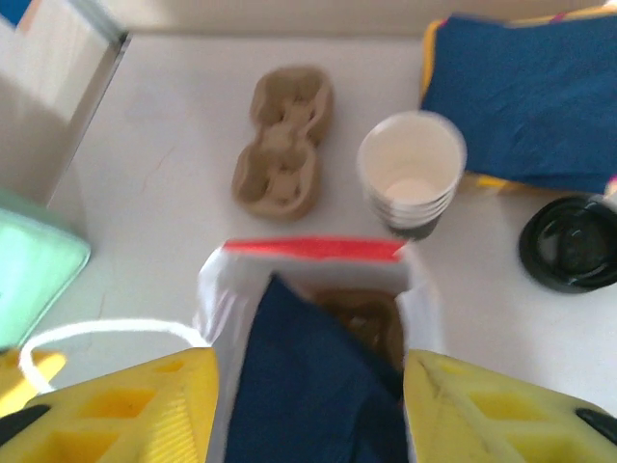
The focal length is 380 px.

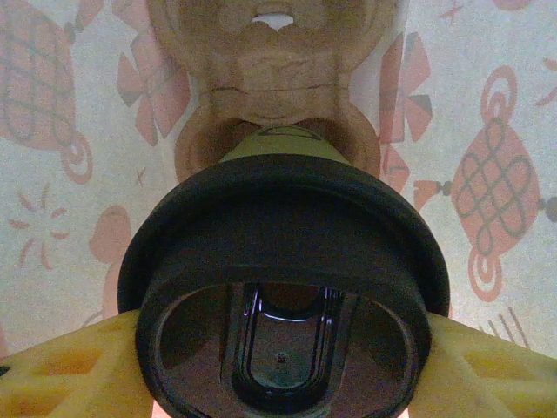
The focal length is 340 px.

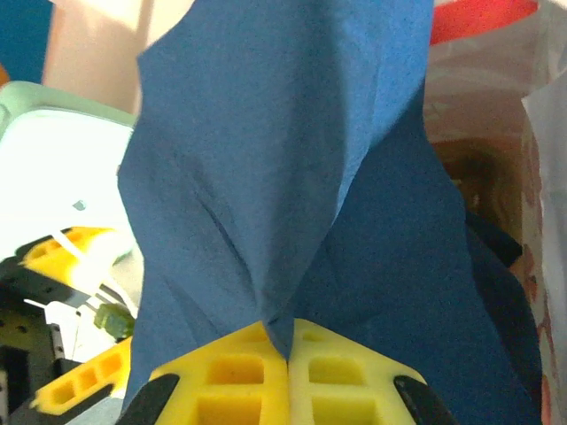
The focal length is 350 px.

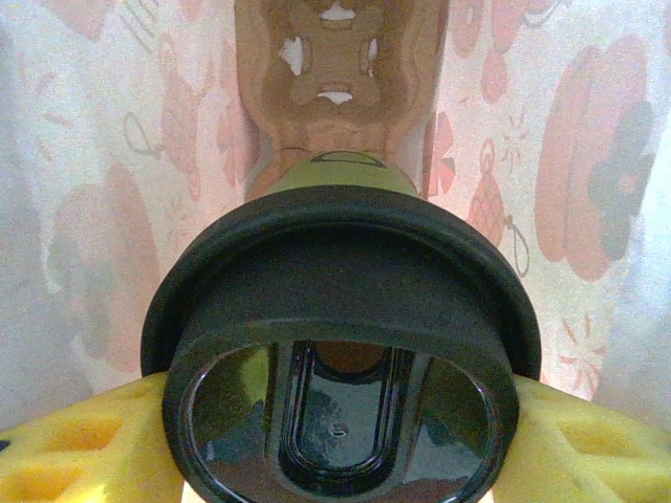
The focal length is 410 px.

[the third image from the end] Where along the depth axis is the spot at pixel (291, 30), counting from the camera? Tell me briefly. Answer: It's 14.0 cm away.
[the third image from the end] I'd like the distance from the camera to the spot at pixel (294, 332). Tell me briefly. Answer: The spot at pixel (294, 332) sits about 8.2 cm away.
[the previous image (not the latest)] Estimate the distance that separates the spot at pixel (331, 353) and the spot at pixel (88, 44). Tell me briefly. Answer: Around 75.6 cm, point to point.
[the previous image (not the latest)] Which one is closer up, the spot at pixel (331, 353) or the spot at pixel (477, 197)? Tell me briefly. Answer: The spot at pixel (331, 353) is closest.
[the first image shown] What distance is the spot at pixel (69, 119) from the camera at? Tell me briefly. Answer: About 74.1 cm from the camera.
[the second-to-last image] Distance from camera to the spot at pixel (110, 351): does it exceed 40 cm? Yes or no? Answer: no
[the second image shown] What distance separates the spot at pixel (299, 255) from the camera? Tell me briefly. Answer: About 6.4 cm.
